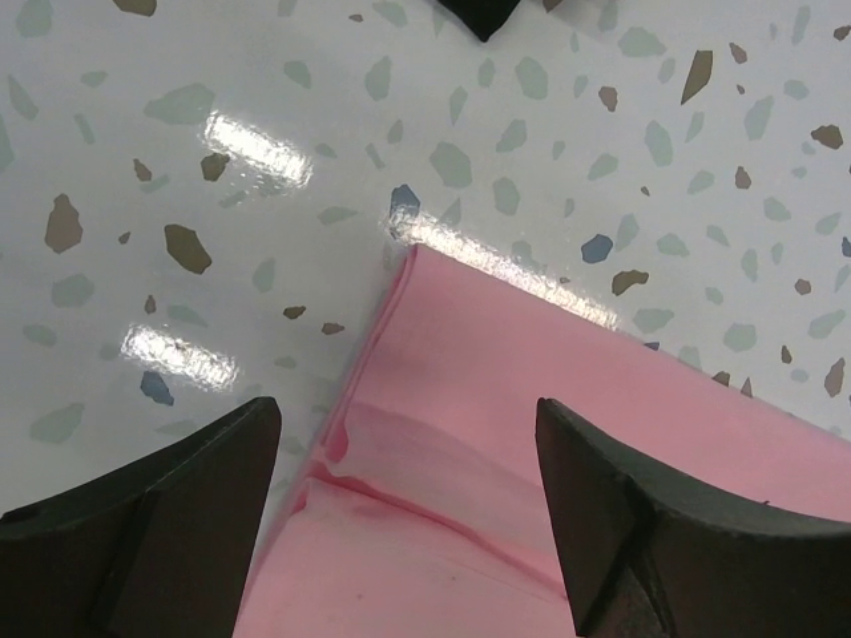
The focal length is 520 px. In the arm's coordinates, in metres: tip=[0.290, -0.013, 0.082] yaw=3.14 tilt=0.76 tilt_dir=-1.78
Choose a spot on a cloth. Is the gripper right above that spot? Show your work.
Cloth: pixel (415, 534)
Spot straight below the gripper: (379, 363)
Error right in the picture ~ 0.015 m
Error up in the picture ~ -0.079 m
Picture right, in the arm's axes = (cos(yaw), sin(yaw)) = (cos(3.14), sin(3.14)) = (-1.000, 0.002)
Picture up, in the arm's axes = (-sin(yaw), cos(yaw)) = (-0.002, -1.000)
Move = error right * picture right + error up * picture up = 0.015 * (-1.000, 0.002) + (-0.079) * (-0.002, -1.000) = (-0.015, 0.079) m
Target = tip + move = (0.290, -0.013) + (-0.015, 0.079) = (0.275, 0.066) m
Distance to move = sqrt((-0.015)**2 + 0.079**2) = 0.080 m
Lined up (within 0.02 m)? 0.080 >= 0.02, so no
